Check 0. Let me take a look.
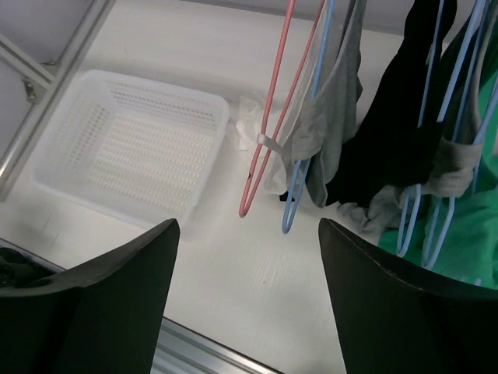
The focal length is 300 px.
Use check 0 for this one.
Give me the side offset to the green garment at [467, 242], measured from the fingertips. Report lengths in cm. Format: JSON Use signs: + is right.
{"right_cm": 15}
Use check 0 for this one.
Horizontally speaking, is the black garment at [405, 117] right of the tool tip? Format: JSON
{"estimate": true}
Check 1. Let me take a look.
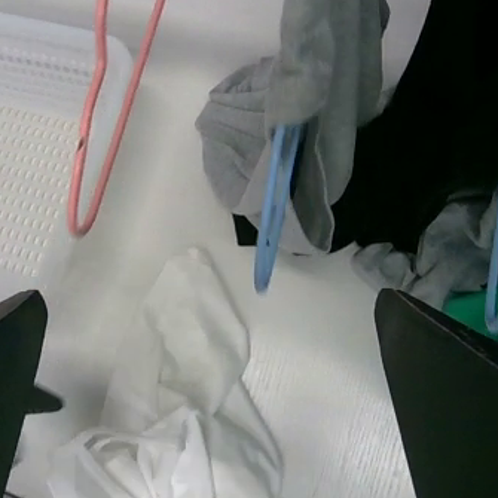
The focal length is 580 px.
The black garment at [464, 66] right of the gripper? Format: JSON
{"estimate": true}
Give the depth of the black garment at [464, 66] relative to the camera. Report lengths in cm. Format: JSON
{"estimate_cm": 34}
